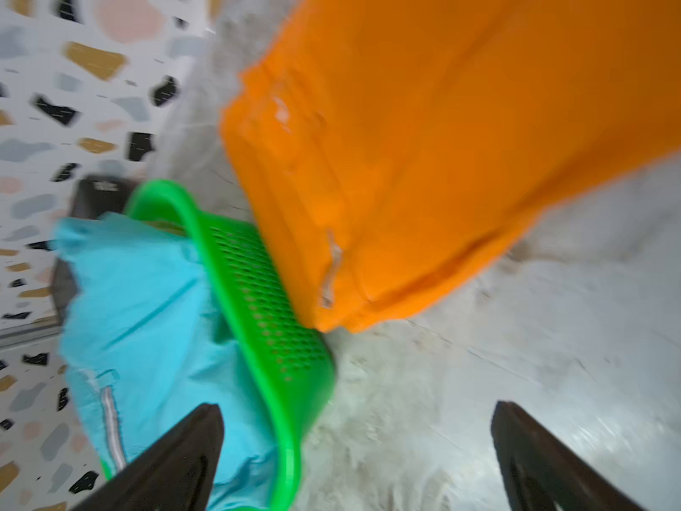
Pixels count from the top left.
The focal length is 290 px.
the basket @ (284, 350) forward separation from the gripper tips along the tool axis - 9.9 centimetres
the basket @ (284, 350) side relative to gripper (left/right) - left
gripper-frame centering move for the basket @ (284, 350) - 5.8 centimetres to the left, 6.8 centimetres down
